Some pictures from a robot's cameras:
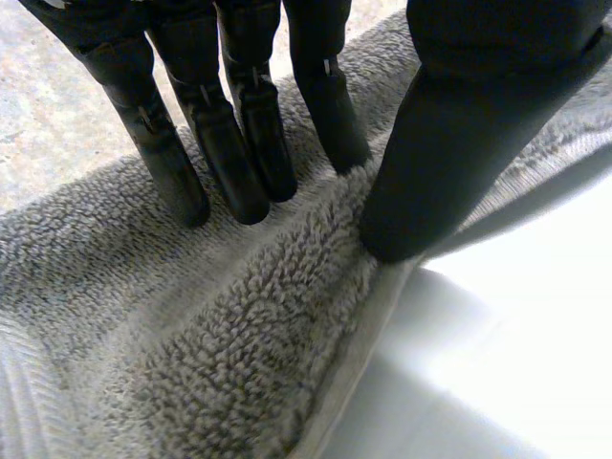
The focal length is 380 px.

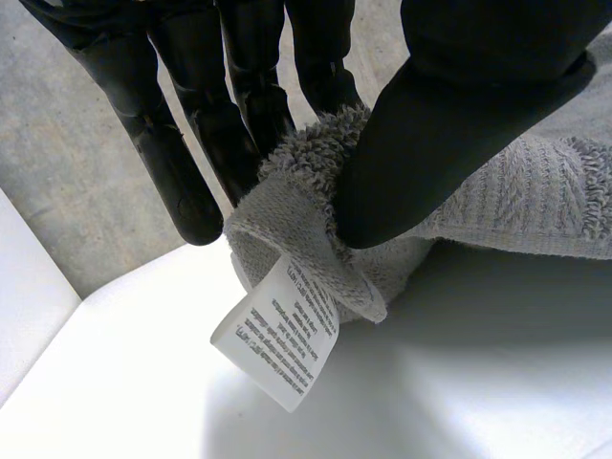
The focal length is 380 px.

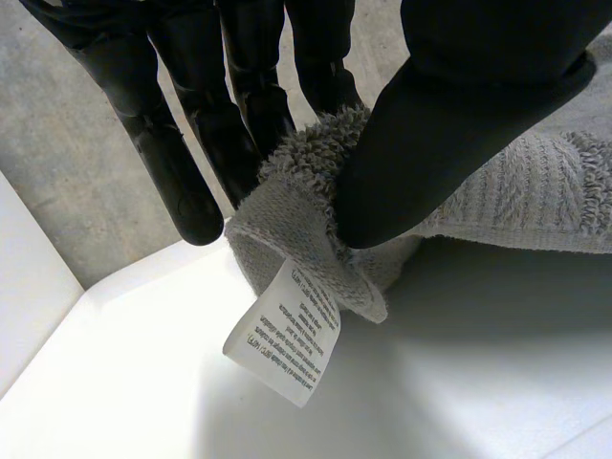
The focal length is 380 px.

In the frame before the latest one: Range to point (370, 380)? 164 mm
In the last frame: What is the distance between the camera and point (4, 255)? 434 mm
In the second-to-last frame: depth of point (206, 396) 210 mm
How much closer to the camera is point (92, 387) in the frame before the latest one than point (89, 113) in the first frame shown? 212 mm
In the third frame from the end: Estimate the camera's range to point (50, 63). 469 mm
